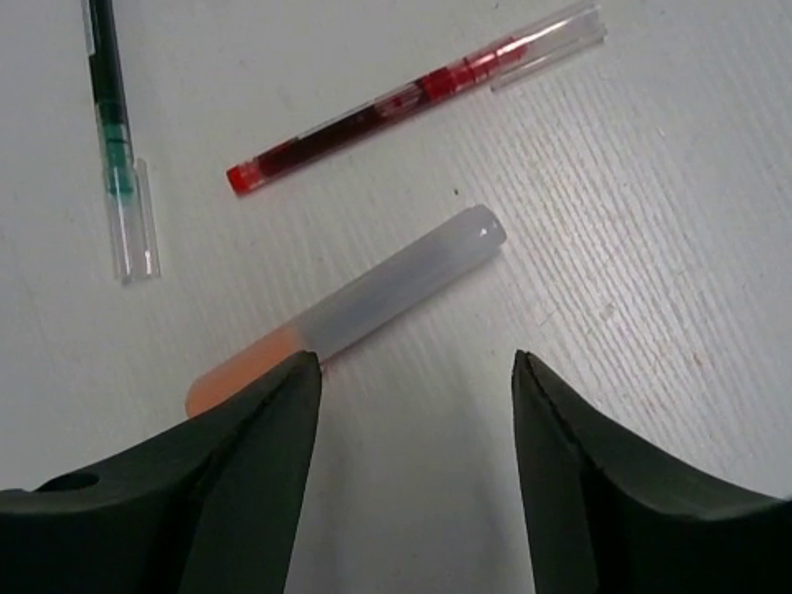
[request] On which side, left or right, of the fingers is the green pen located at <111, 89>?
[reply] Left, as far as I can tell.
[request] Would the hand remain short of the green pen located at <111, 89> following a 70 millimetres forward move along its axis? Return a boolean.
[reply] true
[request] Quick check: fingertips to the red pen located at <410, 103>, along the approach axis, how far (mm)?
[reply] Still 112 millimetres.
